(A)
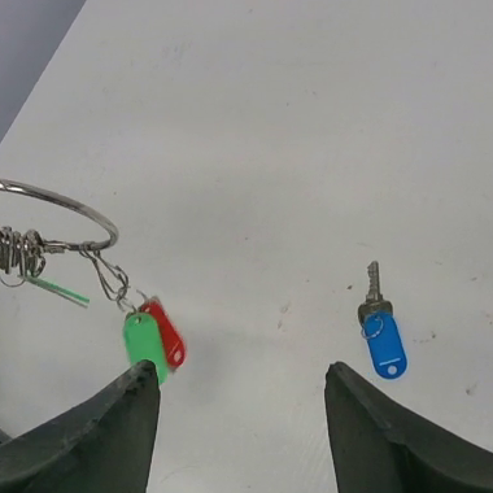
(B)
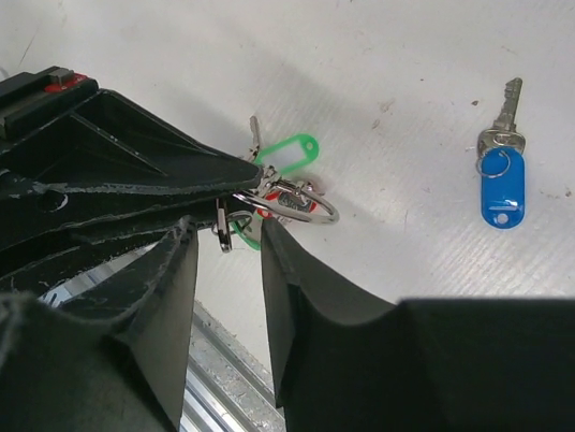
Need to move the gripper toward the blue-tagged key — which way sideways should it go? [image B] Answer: right
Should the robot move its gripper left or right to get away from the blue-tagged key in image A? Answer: left
